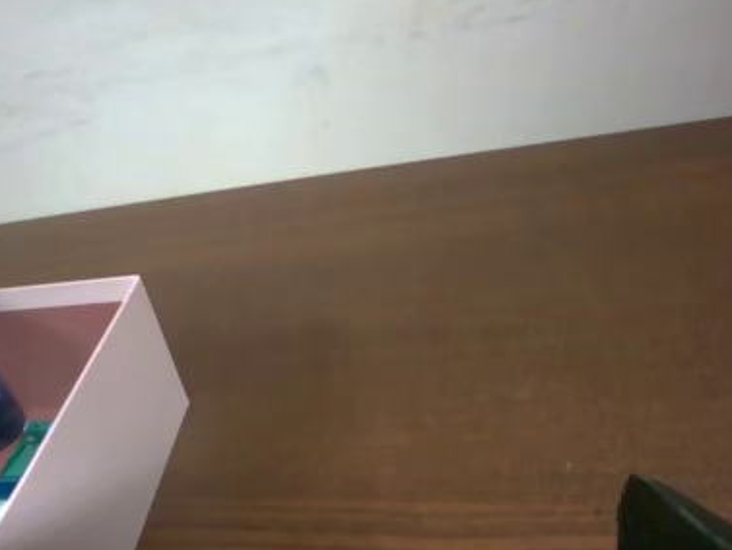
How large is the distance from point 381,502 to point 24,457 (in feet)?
0.649

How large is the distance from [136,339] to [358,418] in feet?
0.410

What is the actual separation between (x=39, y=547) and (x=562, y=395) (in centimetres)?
25.6

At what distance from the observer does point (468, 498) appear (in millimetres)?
291

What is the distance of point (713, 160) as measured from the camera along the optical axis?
53.7cm

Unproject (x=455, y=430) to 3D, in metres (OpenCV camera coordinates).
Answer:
(0.044, 0.079, 0.328)

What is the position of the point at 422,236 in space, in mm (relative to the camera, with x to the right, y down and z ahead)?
(41, -29, 498)

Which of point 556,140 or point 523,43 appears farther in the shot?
point 556,140

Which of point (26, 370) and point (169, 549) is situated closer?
point (169, 549)

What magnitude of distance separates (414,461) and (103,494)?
0.147 meters

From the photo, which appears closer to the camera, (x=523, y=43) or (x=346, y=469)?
(x=346, y=469)

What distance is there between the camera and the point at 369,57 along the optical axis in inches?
22.53

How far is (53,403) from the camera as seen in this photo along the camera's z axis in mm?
366

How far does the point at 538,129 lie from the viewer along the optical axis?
1.984ft

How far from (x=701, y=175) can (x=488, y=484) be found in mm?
340

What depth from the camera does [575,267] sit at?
1.433ft

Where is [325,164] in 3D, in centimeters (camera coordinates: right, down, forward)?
(-4.2, -10.8, 62.1)

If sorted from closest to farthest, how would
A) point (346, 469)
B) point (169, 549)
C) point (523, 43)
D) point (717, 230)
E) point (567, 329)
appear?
point (169, 549) → point (346, 469) → point (567, 329) → point (717, 230) → point (523, 43)

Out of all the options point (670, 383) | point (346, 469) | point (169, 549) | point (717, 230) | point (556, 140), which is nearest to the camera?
point (169, 549)

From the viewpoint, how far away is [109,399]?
271 mm

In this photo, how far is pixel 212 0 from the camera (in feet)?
1.788

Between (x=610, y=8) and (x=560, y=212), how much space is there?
18.7 cm

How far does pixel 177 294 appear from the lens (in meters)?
0.472
